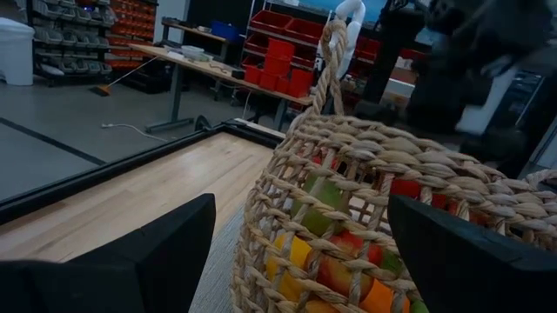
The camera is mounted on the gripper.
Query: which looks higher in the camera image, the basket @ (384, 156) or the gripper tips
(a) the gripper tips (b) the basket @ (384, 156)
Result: b
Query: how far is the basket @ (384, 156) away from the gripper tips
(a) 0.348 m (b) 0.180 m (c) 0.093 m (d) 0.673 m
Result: c
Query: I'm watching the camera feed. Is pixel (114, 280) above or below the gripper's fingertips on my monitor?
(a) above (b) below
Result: b
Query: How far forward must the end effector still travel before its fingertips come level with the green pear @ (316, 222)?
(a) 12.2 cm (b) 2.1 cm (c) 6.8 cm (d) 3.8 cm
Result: c
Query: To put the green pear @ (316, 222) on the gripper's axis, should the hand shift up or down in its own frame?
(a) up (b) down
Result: b
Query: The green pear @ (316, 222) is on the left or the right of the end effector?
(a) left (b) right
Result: b
